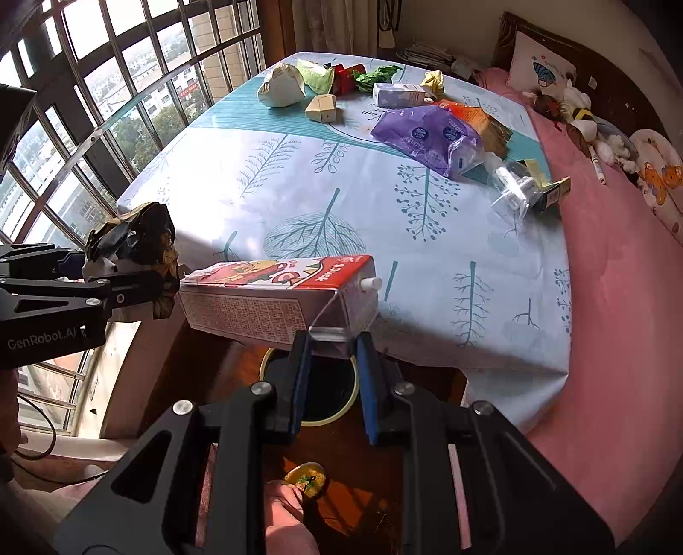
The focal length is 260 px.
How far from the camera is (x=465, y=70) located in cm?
92.3

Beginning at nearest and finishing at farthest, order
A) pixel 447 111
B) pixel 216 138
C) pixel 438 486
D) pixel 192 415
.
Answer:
1. pixel 438 486
2. pixel 192 415
3. pixel 447 111
4. pixel 216 138

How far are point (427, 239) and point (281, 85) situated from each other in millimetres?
349

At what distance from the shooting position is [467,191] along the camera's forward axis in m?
0.306

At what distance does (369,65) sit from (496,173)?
458 millimetres

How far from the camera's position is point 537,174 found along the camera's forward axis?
11.80 inches

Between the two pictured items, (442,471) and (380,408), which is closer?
(442,471)

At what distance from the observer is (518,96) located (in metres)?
0.794

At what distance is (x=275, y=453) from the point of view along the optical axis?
702 millimetres

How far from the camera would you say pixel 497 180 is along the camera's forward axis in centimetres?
29.5

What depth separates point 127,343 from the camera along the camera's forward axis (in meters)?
0.528

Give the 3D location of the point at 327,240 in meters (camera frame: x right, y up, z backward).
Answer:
(-0.008, 0.032, -0.272)

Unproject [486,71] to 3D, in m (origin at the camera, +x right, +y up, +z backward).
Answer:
(0.804, 1.065, -0.932)

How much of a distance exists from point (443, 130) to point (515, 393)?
0.345 m

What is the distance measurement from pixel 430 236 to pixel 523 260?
0.406 ft

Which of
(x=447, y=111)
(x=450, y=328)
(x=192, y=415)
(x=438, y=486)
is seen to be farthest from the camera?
(x=447, y=111)

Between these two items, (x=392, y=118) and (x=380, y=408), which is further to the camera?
(x=392, y=118)

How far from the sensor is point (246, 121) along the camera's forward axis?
1.294ft

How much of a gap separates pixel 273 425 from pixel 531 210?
394mm

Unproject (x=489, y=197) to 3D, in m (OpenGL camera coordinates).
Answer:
(0.206, 0.098, -0.301)

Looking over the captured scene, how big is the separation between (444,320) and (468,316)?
27 millimetres

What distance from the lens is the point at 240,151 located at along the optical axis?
1.146ft

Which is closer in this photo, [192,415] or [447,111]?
[192,415]
